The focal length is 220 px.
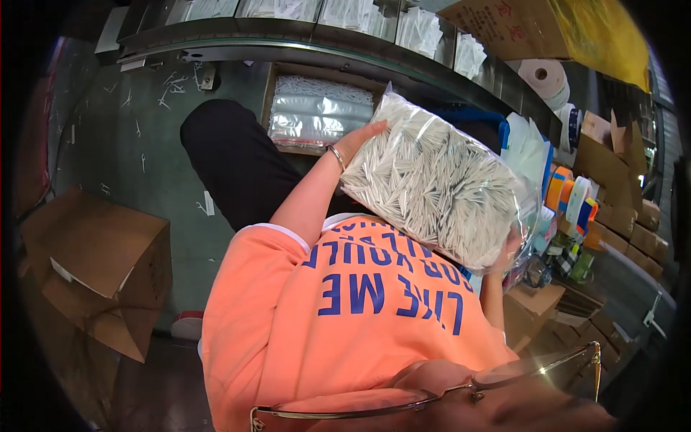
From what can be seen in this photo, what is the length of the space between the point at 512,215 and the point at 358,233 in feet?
0.93

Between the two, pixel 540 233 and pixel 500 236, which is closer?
pixel 500 236

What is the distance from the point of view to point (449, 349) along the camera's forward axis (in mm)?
176

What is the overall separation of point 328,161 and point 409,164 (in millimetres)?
137

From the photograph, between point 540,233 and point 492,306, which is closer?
point 492,306

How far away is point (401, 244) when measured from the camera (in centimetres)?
32.8

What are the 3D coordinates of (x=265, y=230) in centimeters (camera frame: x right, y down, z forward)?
(-11.9, 2.8, 29.0)

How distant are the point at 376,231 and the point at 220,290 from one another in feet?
0.80

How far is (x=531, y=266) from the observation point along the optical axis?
77.5cm

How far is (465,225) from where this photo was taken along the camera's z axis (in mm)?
337

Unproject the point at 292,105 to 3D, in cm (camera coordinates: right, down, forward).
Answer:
(-17.8, -31.4, 59.1)

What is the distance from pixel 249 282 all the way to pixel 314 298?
7.5 centimetres

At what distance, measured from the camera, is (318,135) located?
664mm

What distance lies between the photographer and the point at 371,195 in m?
0.38

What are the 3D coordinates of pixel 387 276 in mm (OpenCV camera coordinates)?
(36, 67, 216)

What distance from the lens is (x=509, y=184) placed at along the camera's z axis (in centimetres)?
30.4

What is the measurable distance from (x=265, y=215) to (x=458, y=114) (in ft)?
1.97

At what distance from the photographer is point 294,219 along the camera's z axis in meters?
0.32

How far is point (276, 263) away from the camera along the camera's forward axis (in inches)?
9.59

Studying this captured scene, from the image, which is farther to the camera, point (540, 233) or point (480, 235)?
point (540, 233)

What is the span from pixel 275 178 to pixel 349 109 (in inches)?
17.54
